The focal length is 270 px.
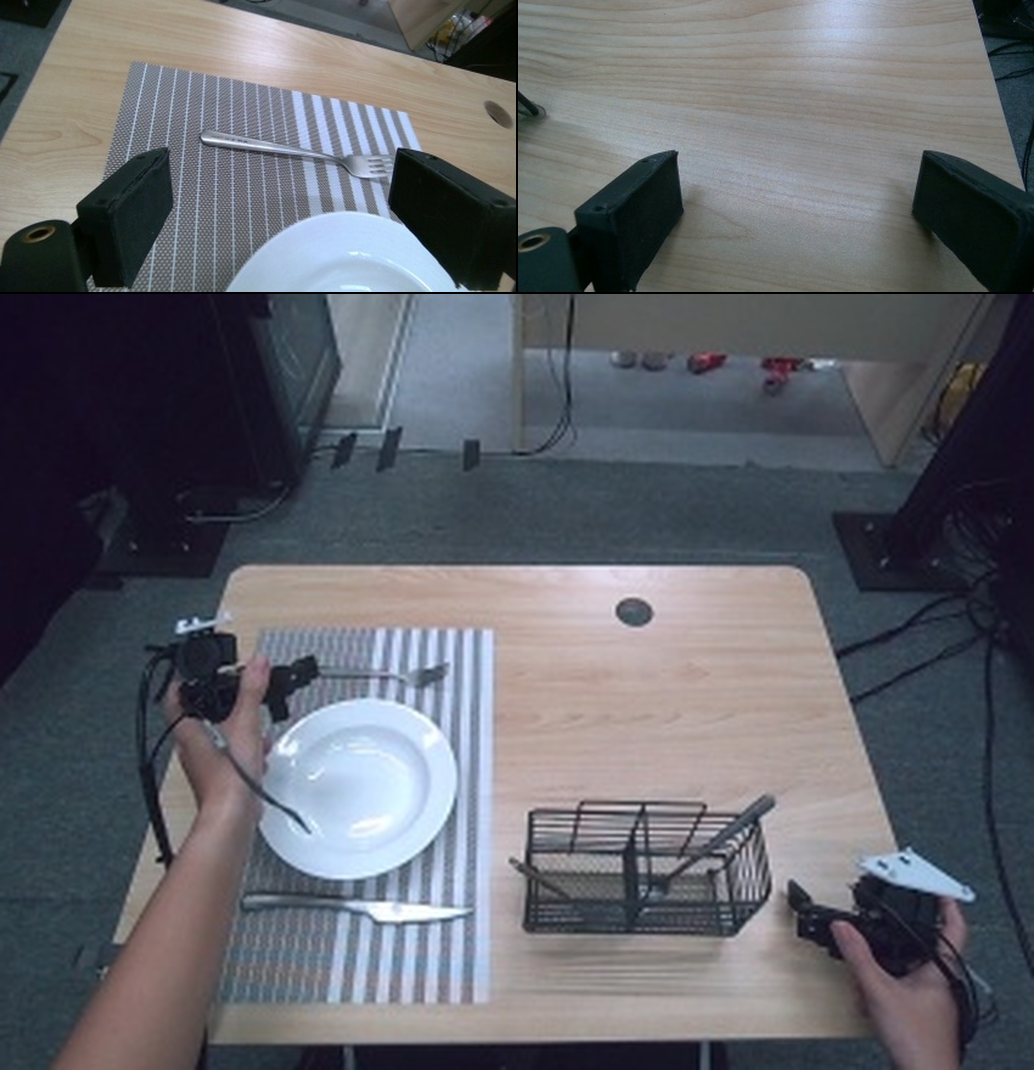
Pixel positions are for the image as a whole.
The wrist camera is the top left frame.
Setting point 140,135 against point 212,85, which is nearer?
point 140,135

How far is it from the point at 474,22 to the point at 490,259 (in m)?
2.774

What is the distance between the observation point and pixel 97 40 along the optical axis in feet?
0.754

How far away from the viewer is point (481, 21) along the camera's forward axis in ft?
6.736

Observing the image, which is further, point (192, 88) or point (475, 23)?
point (475, 23)

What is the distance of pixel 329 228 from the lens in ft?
0.555

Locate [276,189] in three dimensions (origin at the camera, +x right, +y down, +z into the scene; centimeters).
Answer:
(1.5, 3.4, 21.2)

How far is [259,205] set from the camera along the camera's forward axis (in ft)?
0.660

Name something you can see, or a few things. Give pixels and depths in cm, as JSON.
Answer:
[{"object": "placemat", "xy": [183, 122], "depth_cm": 21.6}, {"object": "fork", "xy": [298, 149], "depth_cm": 23.1}]

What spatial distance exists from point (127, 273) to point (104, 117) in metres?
0.165

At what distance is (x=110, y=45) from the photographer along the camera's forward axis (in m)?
0.231

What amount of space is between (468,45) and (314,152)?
1.522 metres

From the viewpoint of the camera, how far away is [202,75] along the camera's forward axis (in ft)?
0.810

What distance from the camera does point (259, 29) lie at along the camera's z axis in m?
0.308

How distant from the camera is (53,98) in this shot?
0.630 feet

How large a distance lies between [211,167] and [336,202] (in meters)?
0.109

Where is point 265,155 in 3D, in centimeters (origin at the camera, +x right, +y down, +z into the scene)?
(0.7, 0.7, 22.5)

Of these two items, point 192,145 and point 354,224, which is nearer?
point 354,224
